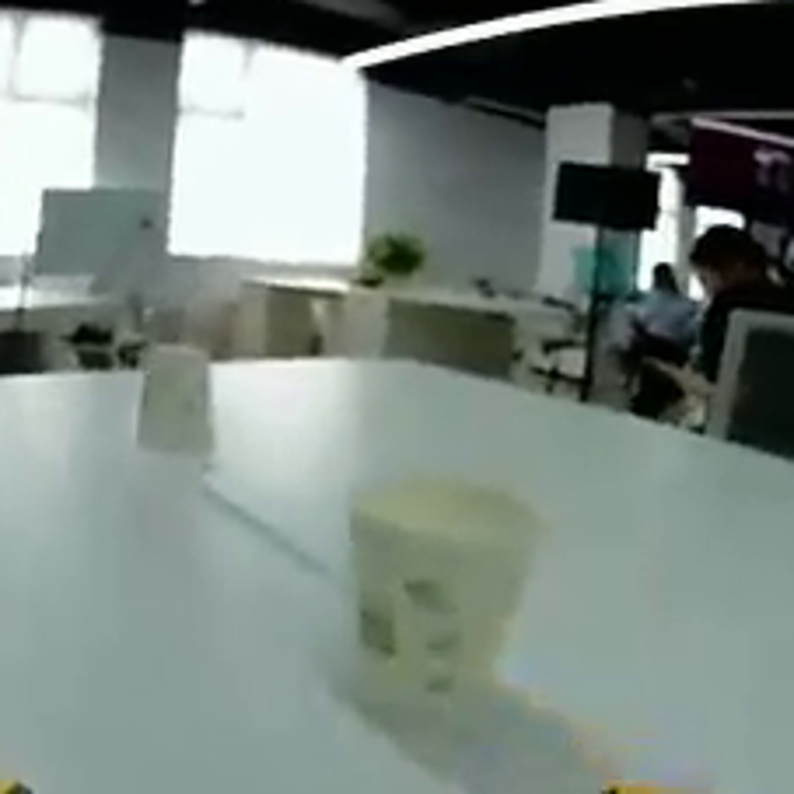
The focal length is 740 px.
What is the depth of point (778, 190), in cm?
229.5
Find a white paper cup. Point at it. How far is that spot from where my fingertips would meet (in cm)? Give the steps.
Where the fingertips would meet: at (359, 768), depth ~ 12.8 cm
White paper cup: at (442, 547), depth ~ 23.4 cm
Ahead = object depth - fingertip depth = 23.4 - 12.8 = 10.6 cm
Right of the fingertips ~ 3.5 cm
Down from the fingertips ~ -2.9 cm
Total distance = sqrt(ahead**2 + right**2 + down**2) = sqrt(10.6**2 + 3.5**2 + (-2.9)**2) = 11.5 cm
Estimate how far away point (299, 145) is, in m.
5.643
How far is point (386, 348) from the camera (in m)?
4.012
